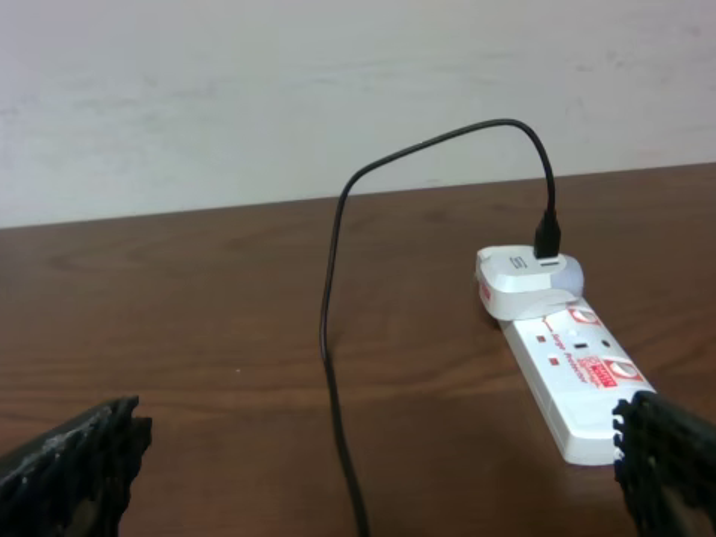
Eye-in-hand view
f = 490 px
1. Let me know the depth of the point at x=688, y=246. Use millimetres.
428 mm
2. Let me know the depth of the point at x=42, y=52. Use millimetres.
524 mm
3. Let me know the depth of the point at x=212, y=288. Use millimetres.
463 mm
4. Let me know the depth of the point at x=8, y=264. Use millimetres.
564 mm
5. Let me know the depth of the point at x=504, y=343. Use millimetres.
352 mm
6. Let me know the depth of the point at x=281, y=251. Use millimetres.
512 mm
7. Work out how far the point at x=357, y=406 is from the camera's viewpoint. Use millimetres.
317 mm
8. how far is the point at x=42, y=52 from the point at x=688, y=246 in real life
Use millimetres.
681 mm
